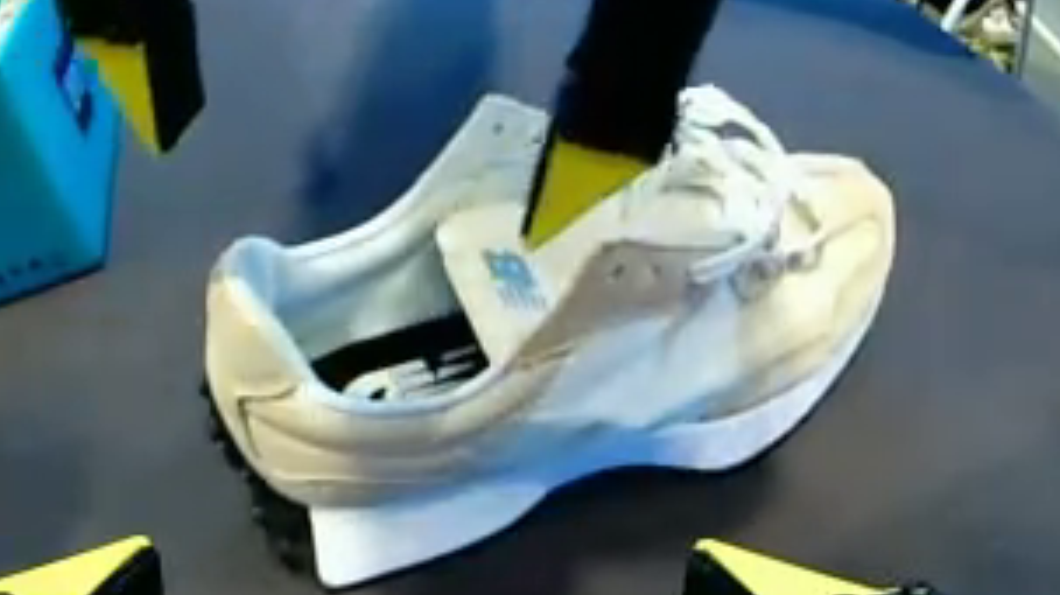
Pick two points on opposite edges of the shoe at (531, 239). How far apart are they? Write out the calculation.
Actual span ≈ 13.2 cm
Edges: (488, 98), (603, 469)
Apparent span = √((603 − 488)² + (469 − 98)²) = 388 px
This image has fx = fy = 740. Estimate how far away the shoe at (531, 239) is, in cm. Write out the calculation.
Depth = focal length × actual span / apparent span = 740 × 13.2 / 388 = 25.2 cm
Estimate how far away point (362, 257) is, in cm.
25.2
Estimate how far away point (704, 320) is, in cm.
22.0
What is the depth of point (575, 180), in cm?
14.2
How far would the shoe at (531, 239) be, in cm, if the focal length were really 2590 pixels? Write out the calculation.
Depth = focal length × actual span / apparent span = 2590 × 13.2 / 388 = 88.1 cm
